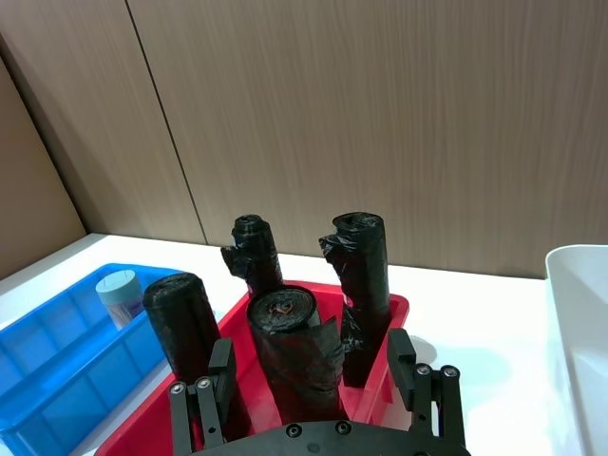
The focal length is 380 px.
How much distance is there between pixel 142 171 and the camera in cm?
72.3

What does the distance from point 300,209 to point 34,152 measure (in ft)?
2.058

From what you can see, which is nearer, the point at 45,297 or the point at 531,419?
the point at 531,419

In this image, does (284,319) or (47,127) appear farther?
(47,127)

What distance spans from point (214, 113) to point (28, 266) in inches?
22.48

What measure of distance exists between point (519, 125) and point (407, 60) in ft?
0.457

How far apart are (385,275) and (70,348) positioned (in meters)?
0.442

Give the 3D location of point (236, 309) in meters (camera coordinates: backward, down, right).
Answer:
(-0.399, 0.086, -0.071)

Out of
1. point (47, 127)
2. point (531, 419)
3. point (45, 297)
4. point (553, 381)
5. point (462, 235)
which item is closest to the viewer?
point (553, 381)

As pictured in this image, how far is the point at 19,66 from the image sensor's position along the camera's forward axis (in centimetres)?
74.1

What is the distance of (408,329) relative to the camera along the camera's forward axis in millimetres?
429

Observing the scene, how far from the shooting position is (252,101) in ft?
1.761

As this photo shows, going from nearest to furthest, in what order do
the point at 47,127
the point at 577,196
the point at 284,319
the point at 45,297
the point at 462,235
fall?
the point at 284,319
the point at 577,196
the point at 462,235
the point at 45,297
the point at 47,127

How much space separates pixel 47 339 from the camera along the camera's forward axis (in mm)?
482

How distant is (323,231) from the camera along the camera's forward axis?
58.5cm

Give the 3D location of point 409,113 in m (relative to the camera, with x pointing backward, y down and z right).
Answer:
(-0.441, -0.136, 0.127)

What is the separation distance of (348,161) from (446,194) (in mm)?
135

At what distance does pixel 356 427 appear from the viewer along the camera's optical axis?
11.0cm

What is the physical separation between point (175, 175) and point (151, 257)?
6.84 inches

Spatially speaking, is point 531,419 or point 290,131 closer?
point 531,419

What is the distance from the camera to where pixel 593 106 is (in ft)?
1.168

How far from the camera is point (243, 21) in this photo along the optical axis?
486 millimetres

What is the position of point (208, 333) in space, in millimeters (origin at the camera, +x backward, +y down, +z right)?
(-288, 81, -72)
